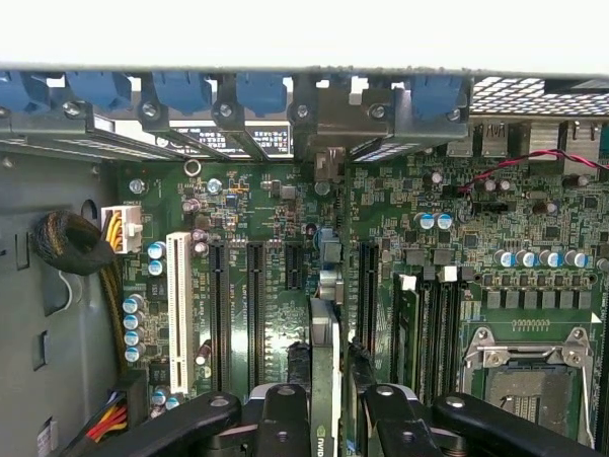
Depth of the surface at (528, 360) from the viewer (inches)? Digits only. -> 8.9
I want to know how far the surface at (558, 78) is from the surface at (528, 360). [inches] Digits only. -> 8.1
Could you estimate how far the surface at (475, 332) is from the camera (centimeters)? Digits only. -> 22.5
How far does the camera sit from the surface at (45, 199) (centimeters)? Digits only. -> 16.4
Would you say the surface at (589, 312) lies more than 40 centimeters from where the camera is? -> No.
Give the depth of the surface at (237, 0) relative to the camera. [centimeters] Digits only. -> 6.5
